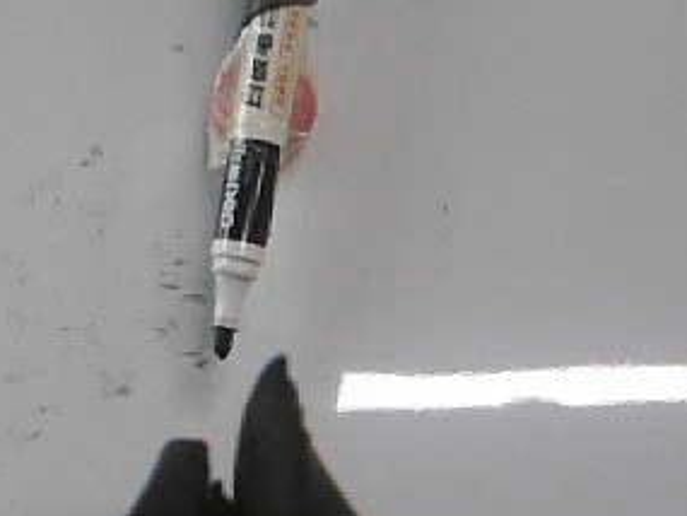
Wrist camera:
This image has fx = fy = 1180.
[request] At what distance from the camera does the spot at pixel 242,343 appear?
[A] 0.516m
[B] 0.334m
[reply] B
[request] How far back from the lens is the spot at pixel 644,427?
[A] 0.084m
[B] 0.671m
[C] 0.336m
[D] 0.168m
[reply] C
[request] What's the straight distance from the spot at pixel 536,42 over to the spot at pixel 420,160?
[A] 0.024m
[B] 0.050m
[C] 0.012m
[D] 0.006m
[reply] B
